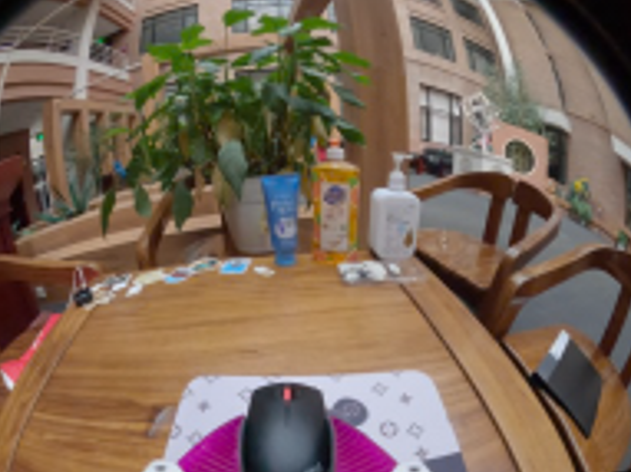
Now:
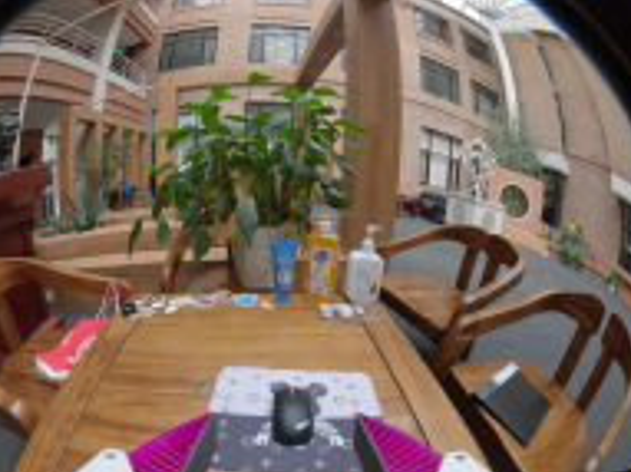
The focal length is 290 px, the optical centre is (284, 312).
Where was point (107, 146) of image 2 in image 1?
[95, 133]
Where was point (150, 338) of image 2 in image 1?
[100, 336]
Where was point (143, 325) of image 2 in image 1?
[97, 316]
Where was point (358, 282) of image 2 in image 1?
[388, 229]
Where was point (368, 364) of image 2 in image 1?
[423, 354]
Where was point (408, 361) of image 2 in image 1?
[477, 343]
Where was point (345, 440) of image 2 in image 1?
out of view
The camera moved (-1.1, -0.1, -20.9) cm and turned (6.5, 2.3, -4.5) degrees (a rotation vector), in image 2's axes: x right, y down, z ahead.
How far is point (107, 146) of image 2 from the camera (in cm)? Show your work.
In image 1: (95, 133)
Lens distortion: too large to triangulate
Depth ≈ 468.3 cm
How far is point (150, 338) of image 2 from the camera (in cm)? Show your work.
In image 1: (100, 336)
Lens distortion: too large to triangulate
Depth ≈ 55.8 cm
